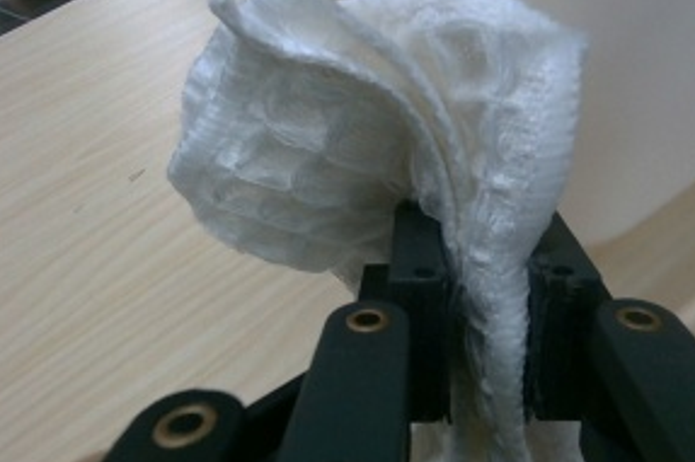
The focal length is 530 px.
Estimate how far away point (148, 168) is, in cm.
27.6
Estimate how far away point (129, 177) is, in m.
0.275
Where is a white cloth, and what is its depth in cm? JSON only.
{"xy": [388, 151], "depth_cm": 9.5}
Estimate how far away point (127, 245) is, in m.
0.250
